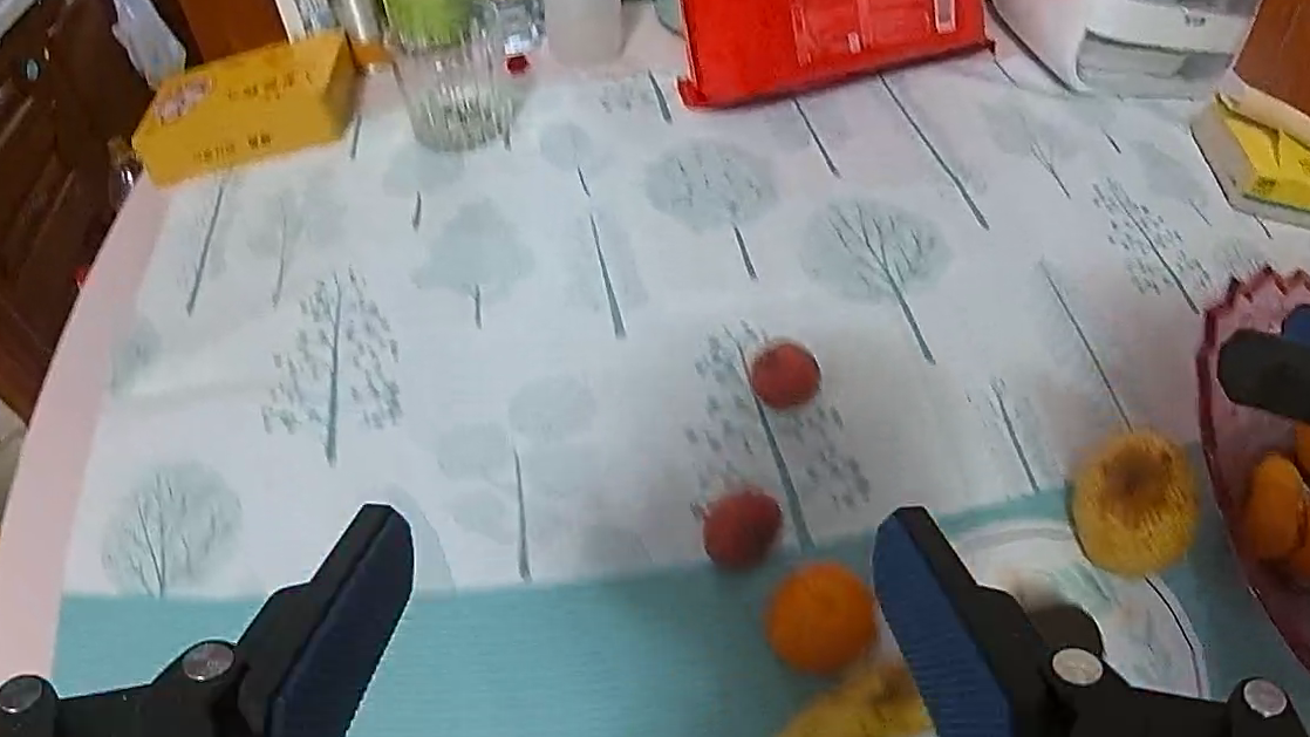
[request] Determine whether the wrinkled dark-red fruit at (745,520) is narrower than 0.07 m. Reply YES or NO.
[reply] YES
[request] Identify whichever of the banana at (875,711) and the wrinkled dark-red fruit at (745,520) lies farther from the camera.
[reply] It would be the wrinkled dark-red fruit.
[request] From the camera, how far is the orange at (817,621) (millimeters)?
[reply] The orange at (817,621) sits about 259 mm away.
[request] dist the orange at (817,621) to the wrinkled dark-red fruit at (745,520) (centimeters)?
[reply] I get 5.3 cm.
